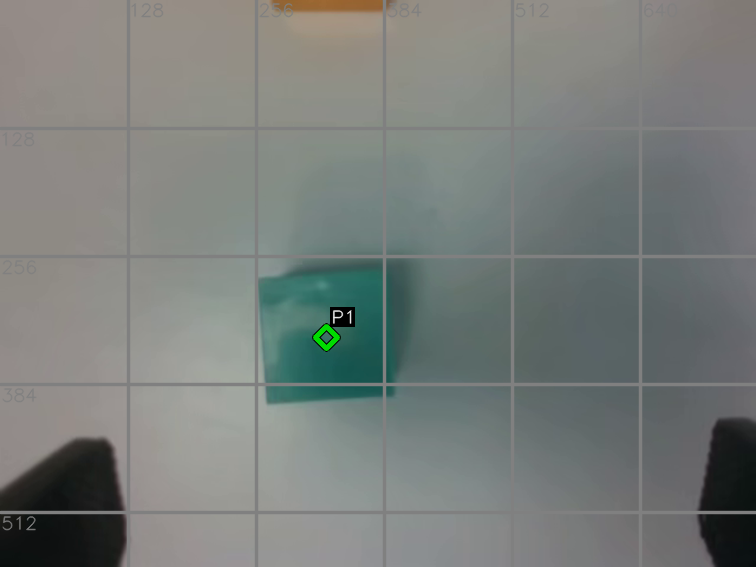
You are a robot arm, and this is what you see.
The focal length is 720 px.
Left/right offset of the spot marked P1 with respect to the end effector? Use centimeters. 1.6 cm to the left
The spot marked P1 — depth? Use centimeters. 22.3 cm
